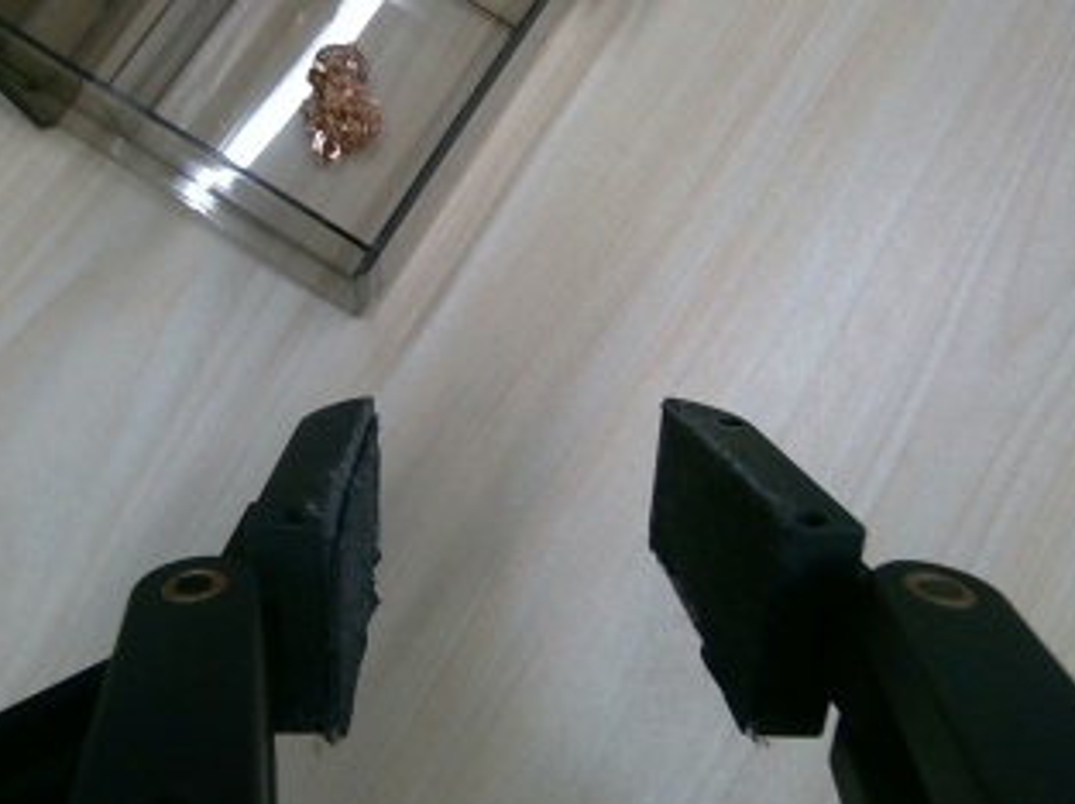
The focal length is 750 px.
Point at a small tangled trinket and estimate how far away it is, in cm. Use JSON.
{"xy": [338, 111], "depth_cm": 16.9}
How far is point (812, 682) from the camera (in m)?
0.075
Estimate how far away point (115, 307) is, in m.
0.164
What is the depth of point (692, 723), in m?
0.159
